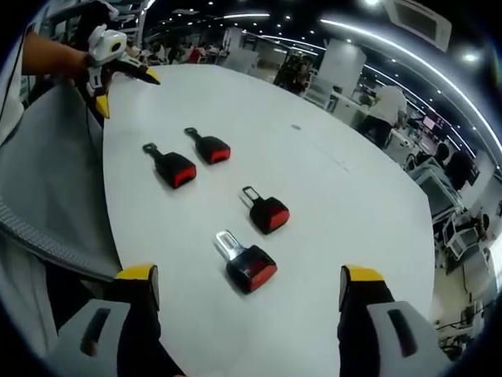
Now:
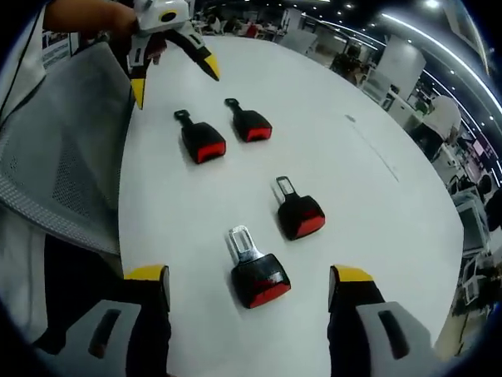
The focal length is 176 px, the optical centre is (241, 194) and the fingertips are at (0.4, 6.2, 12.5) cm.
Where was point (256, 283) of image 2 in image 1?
[249, 272]
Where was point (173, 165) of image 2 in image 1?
[153, 192]
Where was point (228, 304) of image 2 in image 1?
[230, 293]
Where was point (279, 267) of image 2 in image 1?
[264, 254]
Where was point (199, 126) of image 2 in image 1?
[169, 156]
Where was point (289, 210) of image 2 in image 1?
[259, 210]
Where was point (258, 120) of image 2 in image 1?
[217, 143]
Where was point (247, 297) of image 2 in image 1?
[244, 284]
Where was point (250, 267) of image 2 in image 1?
[240, 260]
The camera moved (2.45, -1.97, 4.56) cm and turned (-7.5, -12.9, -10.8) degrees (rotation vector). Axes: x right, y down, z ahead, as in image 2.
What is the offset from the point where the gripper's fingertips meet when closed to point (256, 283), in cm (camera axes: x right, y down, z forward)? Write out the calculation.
Match in image 1: (249, 272)
Lens distortion: too large to triangulate
Estimated depth ≈ 15.1 cm
Right of the camera ≈ 1.4 cm
Down from the camera ≈ 8.4 cm
From the fingertips = (right, down, depth) − fingertips = (1.4, 8.4, 15.1) − (0.4, 6.2, 12.5) = (1.0, 2.2, 2.6) cm
If I closed now, would that point be between the fingertips? no
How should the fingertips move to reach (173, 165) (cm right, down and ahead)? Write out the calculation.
Match in image 1: (153, 192)
Lens distortion: too large to triangulate
Estimated depth ≈ 25.3 cm
Right of the camera ≈ -10.4 cm
Down from the camera ≈ -4.4 cm
From the fingertips = (right, down, depth) − fingertips = (-10.4, -4.4, 25.3) − (0.4, 6.2, 12.5) = (-10.8, -10.6, 12.8) cm
If I closed now, would that point be between the fingertips? no
